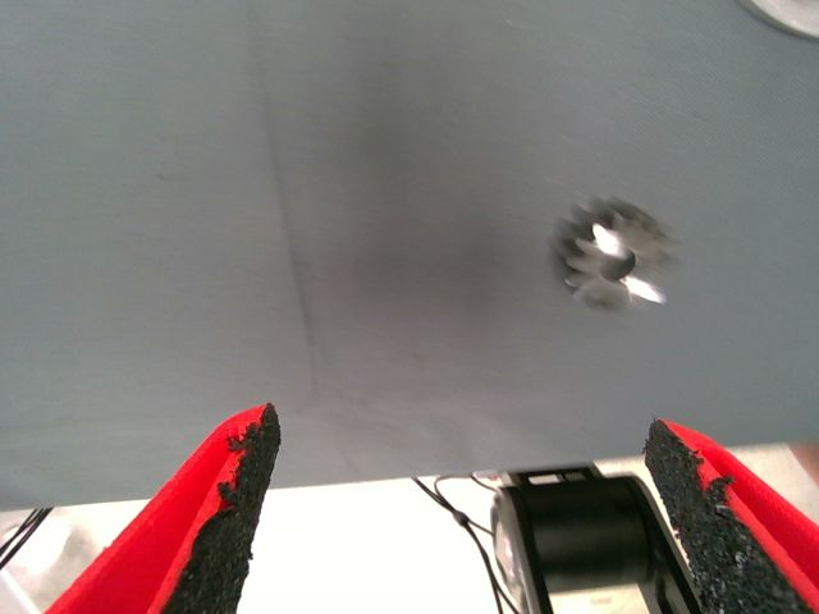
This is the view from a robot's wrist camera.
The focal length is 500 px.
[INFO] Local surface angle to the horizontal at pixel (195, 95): 0°
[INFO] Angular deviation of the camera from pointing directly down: 30°
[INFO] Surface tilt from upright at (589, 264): 89°
